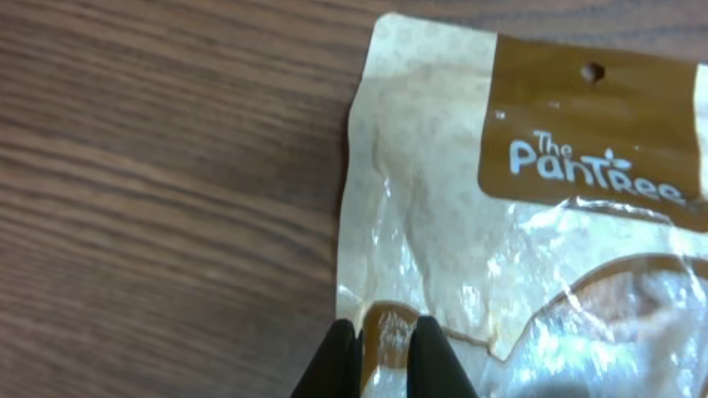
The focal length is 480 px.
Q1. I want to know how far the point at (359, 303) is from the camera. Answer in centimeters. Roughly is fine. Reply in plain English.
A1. Along the camera's viewing axis, the point at (359, 303) is 17 cm out.

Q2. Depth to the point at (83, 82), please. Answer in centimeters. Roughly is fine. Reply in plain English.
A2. The camera sees the point at (83, 82) at a depth of 18 cm.

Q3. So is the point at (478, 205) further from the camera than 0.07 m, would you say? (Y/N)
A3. Y.

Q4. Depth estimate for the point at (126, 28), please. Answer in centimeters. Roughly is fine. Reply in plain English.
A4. The point at (126, 28) appears at a camera distance of 18 cm.

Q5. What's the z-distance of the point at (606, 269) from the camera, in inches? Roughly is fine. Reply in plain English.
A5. Measured from the camera, the point at (606, 269) is 5 in away.

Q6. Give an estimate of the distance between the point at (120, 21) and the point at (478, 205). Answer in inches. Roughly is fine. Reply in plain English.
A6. The direct distance between the point at (120, 21) and the point at (478, 205) works out to 6 in.

